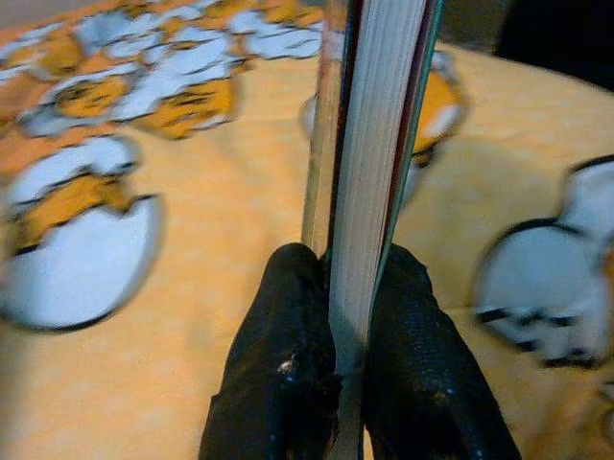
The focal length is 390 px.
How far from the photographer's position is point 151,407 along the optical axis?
216 mm

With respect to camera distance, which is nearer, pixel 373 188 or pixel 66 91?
pixel 373 188

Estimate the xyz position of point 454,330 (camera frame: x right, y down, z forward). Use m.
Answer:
(0.025, 0.017, 0.066)

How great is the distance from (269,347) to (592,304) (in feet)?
0.900

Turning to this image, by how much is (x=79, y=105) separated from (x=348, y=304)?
587mm

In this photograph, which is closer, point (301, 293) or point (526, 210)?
point (301, 293)

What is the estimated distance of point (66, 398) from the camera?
0.224 m

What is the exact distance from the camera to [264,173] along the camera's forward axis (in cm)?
32.8

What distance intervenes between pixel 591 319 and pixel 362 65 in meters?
0.276

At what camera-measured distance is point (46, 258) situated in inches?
11.84

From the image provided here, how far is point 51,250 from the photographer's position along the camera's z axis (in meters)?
0.308

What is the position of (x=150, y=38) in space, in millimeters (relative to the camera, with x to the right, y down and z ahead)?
(-291, -351, 715)

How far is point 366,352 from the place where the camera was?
0.071 meters

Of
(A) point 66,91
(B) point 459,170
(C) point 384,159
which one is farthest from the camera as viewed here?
(A) point 66,91

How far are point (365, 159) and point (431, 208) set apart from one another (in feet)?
0.741

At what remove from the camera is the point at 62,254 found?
0.996ft

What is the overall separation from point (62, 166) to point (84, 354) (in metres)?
0.247

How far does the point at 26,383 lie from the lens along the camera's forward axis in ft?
0.747

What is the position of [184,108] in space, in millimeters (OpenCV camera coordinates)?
(-142, -138, 447)

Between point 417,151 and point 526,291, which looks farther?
point 417,151

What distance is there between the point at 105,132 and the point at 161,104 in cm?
7.2

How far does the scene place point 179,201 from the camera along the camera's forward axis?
1.070ft

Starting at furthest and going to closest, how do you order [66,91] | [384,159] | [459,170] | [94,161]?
1. [66,91]
2. [94,161]
3. [459,170]
4. [384,159]
